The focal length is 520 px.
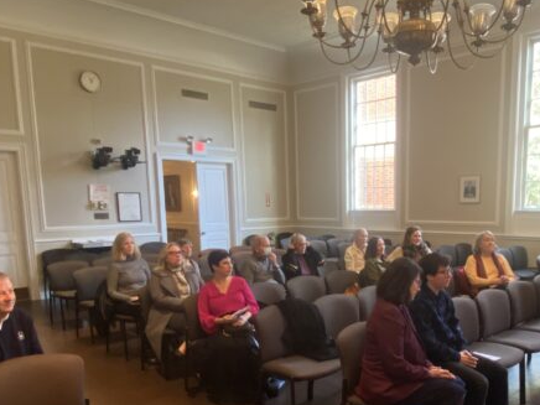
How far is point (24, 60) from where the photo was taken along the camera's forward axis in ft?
27.0

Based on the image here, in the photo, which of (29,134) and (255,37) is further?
(255,37)

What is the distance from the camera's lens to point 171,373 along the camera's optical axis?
440 cm

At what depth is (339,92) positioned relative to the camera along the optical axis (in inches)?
403

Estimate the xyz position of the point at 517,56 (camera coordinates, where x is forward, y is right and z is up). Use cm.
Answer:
(761, 367, 211)

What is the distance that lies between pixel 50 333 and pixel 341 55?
6951 millimetres

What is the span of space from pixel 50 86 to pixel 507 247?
281 inches

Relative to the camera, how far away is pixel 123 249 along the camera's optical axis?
18.2ft

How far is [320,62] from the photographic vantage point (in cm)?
1061

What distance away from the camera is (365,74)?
982 centimetres

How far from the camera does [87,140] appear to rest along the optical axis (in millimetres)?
8710

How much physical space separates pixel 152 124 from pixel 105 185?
1.32 meters

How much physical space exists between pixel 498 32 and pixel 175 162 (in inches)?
240

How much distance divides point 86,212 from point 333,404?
6054 millimetres

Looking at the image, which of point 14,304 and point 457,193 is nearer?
point 14,304

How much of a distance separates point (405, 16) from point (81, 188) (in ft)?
21.0

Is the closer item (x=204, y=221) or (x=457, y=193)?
(x=457, y=193)

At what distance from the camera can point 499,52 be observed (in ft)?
24.9

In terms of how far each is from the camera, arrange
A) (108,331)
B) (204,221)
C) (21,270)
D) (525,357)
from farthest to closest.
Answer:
1. (204,221)
2. (21,270)
3. (108,331)
4. (525,357)

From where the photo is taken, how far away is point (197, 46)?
988 cm

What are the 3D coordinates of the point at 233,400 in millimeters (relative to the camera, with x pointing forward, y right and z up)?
(3853, -264, -1519)

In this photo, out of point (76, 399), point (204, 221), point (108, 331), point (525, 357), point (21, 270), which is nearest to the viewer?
point (76, 399)

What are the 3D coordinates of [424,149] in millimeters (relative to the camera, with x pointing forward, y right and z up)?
(8744, 2650, 857)
